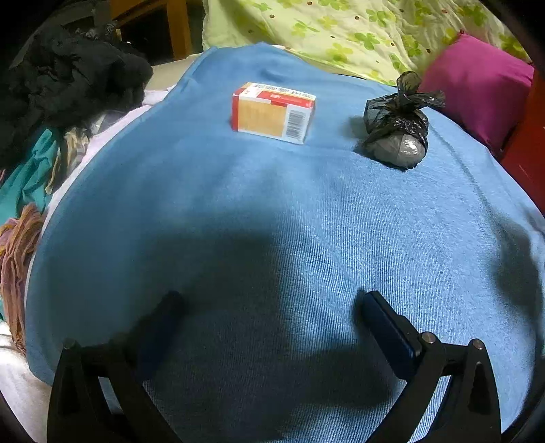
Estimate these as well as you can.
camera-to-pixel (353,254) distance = 11.4 centimetres
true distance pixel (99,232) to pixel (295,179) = 17.1 centimetres
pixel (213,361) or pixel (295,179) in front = pixel (213,361)
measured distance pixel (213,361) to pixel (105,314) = 8.0 centimetres
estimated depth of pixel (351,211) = 13.5 centimetres
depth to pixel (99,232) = 13.2 centimetres
